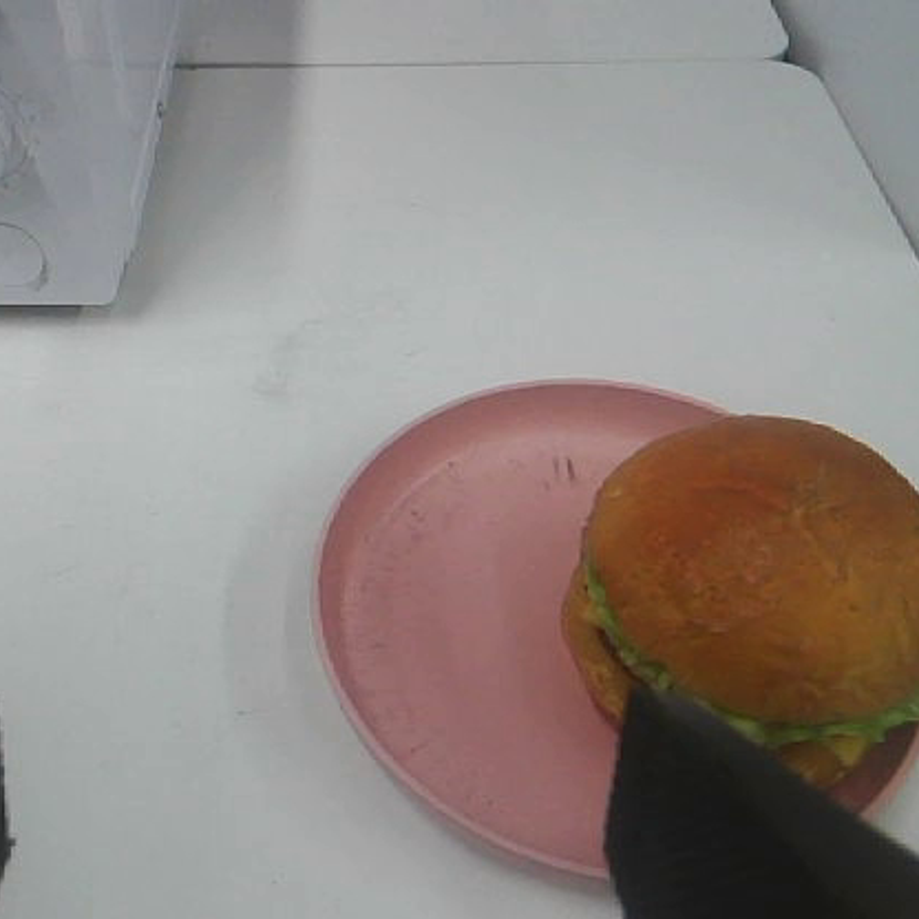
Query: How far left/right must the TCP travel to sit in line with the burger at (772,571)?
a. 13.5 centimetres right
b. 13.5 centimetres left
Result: a
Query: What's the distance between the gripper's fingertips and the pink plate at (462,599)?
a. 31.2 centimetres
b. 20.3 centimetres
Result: a
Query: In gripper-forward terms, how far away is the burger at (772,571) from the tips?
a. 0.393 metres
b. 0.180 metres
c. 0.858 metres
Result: b
